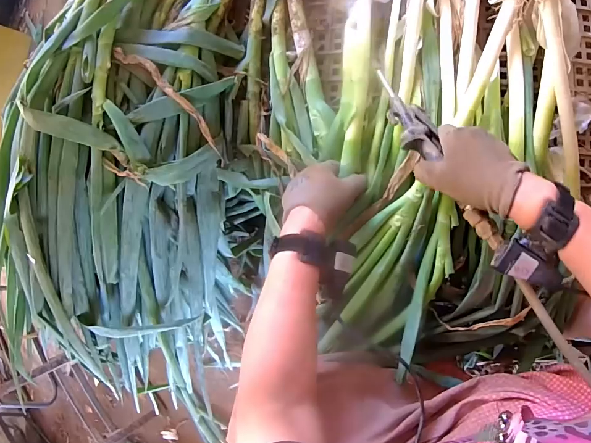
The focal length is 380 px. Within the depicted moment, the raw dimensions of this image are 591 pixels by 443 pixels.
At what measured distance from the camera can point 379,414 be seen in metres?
0.41

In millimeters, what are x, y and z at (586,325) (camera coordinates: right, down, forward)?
(562, 213, 566)

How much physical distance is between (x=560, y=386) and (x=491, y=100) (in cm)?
39.7

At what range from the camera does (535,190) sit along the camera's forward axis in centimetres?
28.8

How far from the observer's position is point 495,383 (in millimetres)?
434

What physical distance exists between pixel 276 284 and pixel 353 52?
345mm

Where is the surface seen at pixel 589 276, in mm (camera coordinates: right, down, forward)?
(260, 52, 263)

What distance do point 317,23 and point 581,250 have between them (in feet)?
1.74

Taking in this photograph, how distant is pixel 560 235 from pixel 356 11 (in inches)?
17.08

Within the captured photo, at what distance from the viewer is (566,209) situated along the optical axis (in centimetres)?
26.8

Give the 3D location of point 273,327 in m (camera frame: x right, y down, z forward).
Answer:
(-0.022, 0.098, 0.342)

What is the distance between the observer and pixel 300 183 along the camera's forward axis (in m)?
0.47

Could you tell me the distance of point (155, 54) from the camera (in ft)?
1.69

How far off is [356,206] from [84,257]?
0.44m

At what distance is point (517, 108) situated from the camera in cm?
42.8

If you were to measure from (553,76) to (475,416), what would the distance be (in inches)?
17.24

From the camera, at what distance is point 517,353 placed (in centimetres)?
67.6

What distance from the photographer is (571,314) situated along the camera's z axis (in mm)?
558
